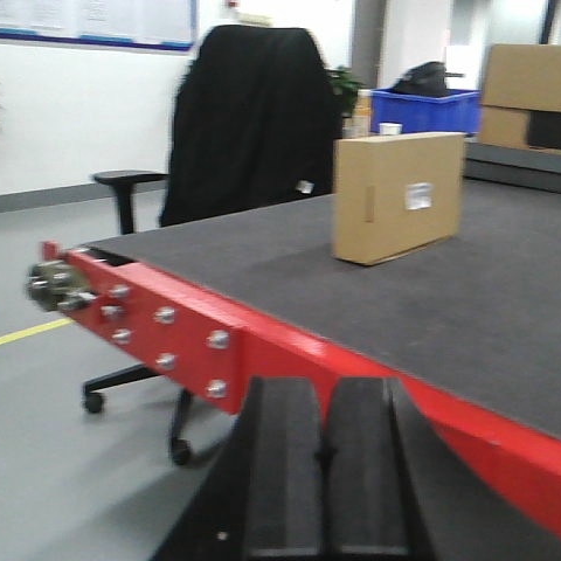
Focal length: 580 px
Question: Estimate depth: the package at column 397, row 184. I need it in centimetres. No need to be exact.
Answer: 73

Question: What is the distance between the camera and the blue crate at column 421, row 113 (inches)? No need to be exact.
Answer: 82

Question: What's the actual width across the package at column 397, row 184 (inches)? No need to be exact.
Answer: 6

